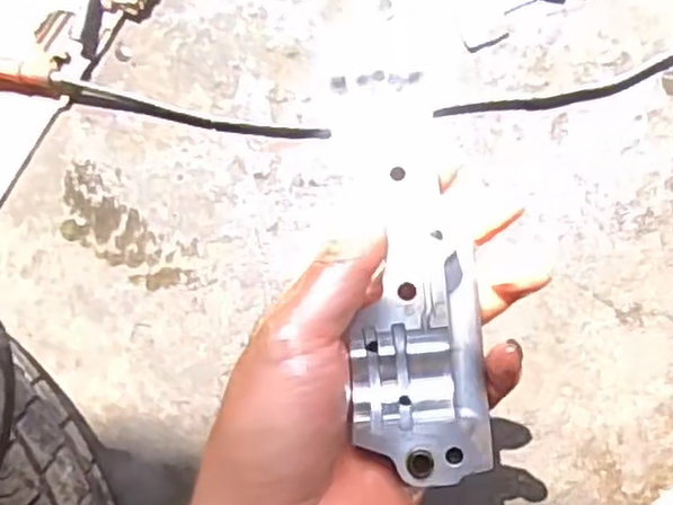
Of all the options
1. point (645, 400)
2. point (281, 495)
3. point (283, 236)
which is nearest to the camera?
point (281, 495)

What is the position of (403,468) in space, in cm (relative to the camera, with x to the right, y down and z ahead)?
(2.2, 7.2, 25.3)

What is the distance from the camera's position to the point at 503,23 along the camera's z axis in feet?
1.586

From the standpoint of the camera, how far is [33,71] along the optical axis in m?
0.516

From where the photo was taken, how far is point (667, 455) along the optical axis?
445 mm

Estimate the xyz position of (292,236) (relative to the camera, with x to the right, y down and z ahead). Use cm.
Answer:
(-2.7, -1.0, 49.4)

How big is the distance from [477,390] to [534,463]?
0.698ft

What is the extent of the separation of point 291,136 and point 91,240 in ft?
0.479

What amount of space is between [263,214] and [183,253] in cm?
5.8

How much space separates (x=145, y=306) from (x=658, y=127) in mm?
344

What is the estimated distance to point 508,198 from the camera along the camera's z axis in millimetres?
469

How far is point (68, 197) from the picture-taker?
0.522 meters

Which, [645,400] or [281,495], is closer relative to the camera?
[281,495]

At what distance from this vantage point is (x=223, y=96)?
1.674 feet

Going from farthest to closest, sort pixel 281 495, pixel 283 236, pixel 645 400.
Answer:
pixel 283 236 → pixel 645 400 → pixel 281 495

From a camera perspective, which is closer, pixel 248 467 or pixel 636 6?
pixel 248 467

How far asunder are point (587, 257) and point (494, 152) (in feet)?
0.288

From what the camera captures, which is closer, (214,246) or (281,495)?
(281,495)

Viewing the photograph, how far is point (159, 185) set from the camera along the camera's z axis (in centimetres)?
51.3

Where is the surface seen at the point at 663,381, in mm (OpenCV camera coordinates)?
(199, 79, 448)

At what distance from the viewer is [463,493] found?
46.0 centimetres

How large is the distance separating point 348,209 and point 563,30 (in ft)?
0.581

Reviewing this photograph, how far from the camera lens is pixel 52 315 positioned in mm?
517
